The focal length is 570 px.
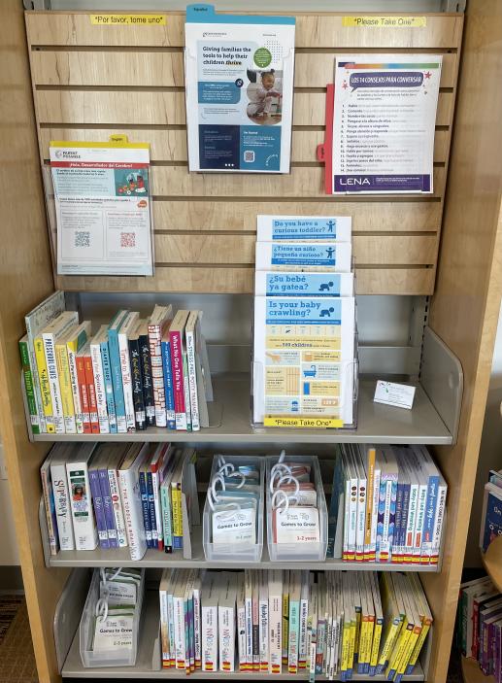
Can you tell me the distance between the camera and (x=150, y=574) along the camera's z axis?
2.03 m

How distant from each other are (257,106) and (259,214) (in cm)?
28

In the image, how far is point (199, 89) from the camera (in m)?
1.48

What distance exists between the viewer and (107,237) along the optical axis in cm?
159

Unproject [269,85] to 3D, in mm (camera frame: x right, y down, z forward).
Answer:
(48, -662, 1476)

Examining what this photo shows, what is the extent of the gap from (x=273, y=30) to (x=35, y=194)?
749 millimetres

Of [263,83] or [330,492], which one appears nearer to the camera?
[263,83]

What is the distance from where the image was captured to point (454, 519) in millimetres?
1472

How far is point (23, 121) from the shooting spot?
1.46 m

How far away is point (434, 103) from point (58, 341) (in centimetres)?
114

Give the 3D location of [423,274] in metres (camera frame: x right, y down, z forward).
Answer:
(0.50, -0.19, 1.64)

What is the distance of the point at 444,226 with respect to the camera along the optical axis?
5.21ft

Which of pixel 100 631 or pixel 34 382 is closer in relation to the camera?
pixel 34 382

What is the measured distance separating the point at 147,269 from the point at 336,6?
89cm

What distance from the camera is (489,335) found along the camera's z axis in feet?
4.26

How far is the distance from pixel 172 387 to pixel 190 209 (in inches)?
19.8

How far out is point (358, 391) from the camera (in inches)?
64.9

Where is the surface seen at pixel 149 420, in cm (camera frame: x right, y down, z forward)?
(-27, 21, 150)

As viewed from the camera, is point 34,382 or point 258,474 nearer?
point 34,382

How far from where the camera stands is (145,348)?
144 centimetres

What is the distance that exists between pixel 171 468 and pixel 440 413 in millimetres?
775
